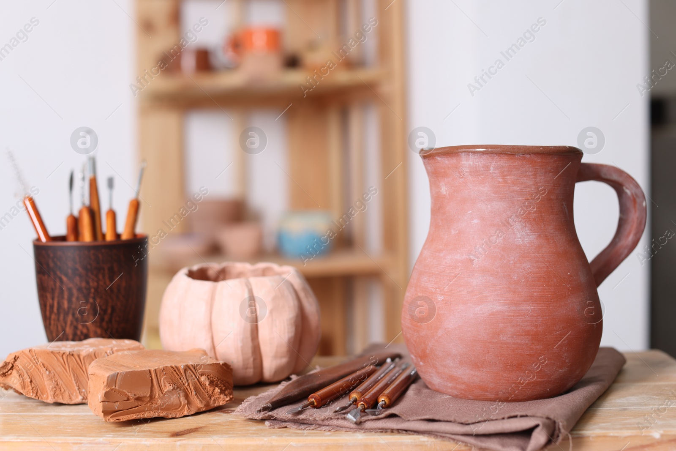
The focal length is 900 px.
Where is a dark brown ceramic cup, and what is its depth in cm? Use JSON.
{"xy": [91, 287], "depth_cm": 81.3}
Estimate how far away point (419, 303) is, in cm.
73.3
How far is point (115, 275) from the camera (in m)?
0.820
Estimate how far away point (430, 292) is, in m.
0.725
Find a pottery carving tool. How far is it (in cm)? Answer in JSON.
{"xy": [323, 380], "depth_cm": 75.6}
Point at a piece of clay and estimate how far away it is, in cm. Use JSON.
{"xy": [157, 384], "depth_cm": 70.2}
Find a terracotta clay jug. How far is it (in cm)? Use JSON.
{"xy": [511, 271], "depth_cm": 70.2}
